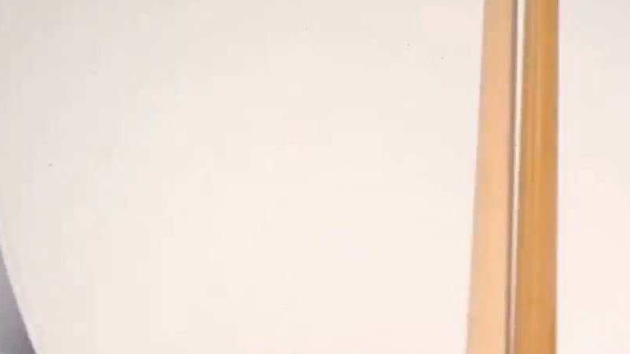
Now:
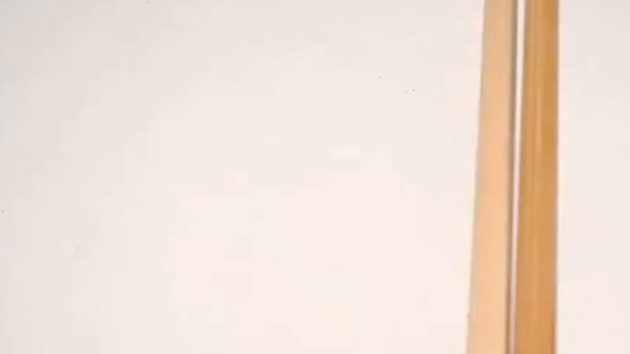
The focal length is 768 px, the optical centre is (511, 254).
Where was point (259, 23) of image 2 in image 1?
out of view
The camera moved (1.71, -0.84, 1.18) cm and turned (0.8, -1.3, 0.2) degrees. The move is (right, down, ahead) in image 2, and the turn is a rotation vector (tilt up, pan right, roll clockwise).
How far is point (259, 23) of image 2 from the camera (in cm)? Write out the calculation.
Same point in image 1: out of view, so can't triangulate
Estimated depth ≈ 29.3 cm
